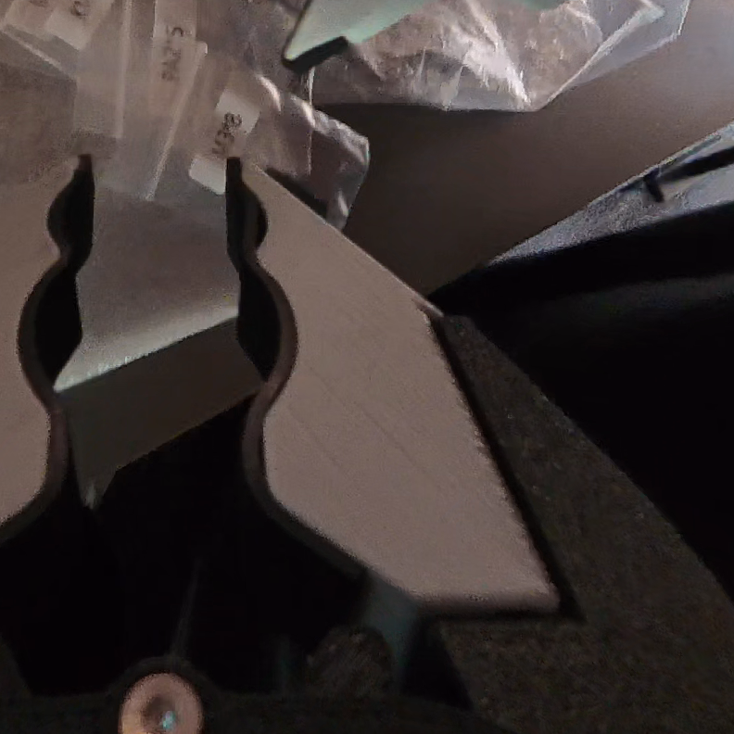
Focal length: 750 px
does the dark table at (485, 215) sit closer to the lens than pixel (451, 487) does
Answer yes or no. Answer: no
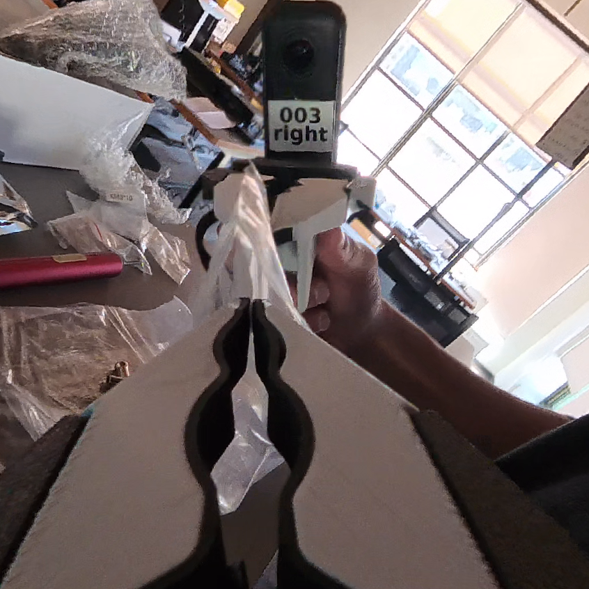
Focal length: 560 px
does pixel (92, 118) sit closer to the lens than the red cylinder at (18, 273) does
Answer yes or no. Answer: no
